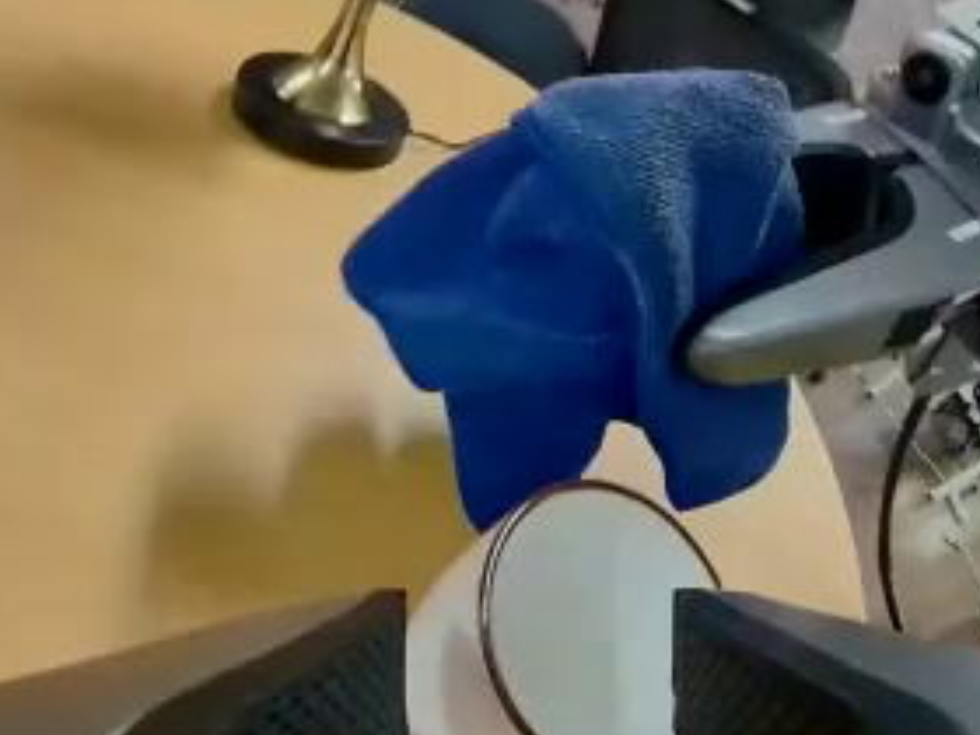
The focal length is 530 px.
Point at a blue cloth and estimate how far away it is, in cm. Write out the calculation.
Position in the image: (537, 278)
Opposite edges: (376, 318), (746, 281)
Span in the image = √((746 - 376)² + (318 - 281)²) = 372 px
True span ≈ 11.1 cm
Depth = focal length × true span / span in the image = 530 × 11.1 / 372 = 15.8 cm
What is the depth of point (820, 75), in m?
0.74
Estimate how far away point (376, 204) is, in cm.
33.5
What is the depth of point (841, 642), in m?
0.06
